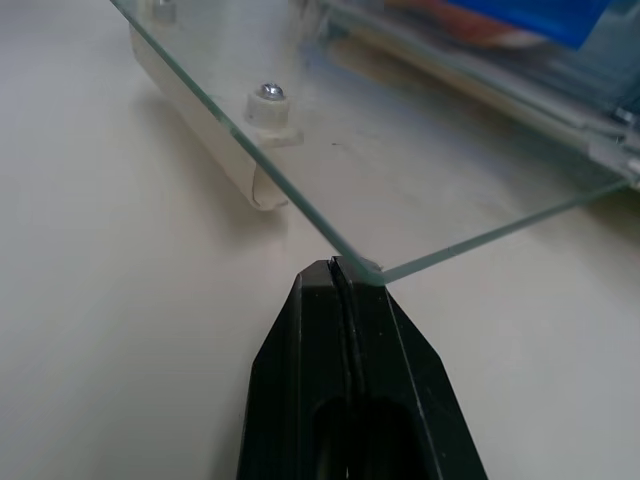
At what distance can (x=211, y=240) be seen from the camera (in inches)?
5.35

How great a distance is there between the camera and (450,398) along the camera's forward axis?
2.38 inches

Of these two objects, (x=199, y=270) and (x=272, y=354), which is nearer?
(x=272, y=354)

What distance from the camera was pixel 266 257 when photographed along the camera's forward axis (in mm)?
131

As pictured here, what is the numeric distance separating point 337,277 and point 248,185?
58 millimetres

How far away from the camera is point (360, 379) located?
0.06 meters

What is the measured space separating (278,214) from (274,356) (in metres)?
0.08

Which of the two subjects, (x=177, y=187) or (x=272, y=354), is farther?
(x=177, y=187)

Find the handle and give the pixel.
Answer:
(220, 149)

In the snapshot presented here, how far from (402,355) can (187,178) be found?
12.1cm

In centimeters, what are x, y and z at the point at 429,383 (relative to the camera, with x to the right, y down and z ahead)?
(1.8, 2.3, 6.1)

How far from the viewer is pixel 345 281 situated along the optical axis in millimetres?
78

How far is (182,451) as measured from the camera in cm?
8.8

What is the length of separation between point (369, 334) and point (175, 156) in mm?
130

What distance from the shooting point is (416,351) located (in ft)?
0.21

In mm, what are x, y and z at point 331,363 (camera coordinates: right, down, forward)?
(3, 20, 62)

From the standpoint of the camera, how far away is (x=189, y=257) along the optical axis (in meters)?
0.13
